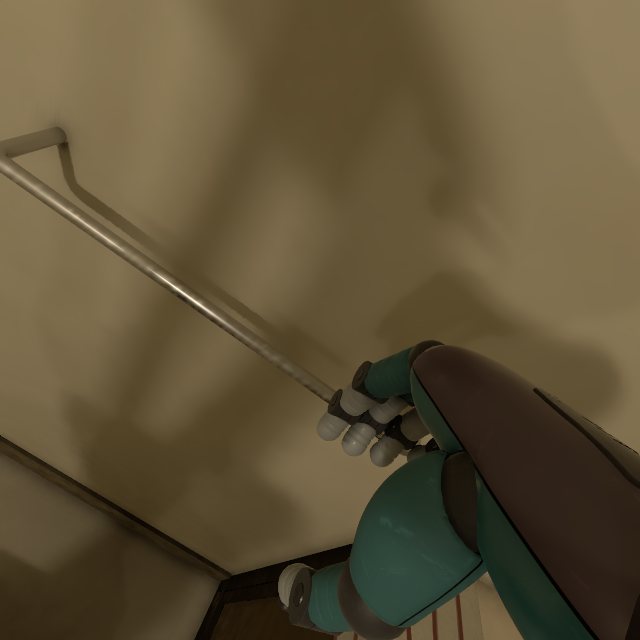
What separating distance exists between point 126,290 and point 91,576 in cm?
98.8

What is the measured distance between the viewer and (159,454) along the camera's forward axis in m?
0.743

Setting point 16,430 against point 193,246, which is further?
point 16,430

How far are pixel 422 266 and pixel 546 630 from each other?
0.924 ft

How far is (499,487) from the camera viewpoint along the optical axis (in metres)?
0.077

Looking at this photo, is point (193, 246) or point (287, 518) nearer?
point (193, 246)

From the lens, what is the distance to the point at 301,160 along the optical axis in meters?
0.299

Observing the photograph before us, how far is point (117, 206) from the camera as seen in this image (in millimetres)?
389

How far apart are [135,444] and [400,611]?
30.82 inches

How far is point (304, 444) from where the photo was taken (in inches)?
21.74

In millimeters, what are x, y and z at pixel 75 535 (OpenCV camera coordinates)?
(-679, 598, 1046)

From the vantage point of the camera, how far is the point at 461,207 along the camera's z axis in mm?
282

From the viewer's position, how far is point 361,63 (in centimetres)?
24.8

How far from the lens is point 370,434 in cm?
20.2

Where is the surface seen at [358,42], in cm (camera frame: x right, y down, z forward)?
(2.5, -17.8, 24.1)

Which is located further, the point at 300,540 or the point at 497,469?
the point at 300,540

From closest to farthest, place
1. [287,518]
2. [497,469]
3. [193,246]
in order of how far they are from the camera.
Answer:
[497,469] < [193,246] < [287,518]

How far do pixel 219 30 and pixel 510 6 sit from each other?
18.6 centimetres

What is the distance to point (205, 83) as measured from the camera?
0.287 m

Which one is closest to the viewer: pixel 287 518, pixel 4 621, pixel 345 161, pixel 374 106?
pixel 374 106

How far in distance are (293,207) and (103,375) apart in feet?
1.582

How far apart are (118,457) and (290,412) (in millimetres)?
536

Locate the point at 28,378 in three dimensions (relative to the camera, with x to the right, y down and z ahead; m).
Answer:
(-0.559, 0.112, 0.722)
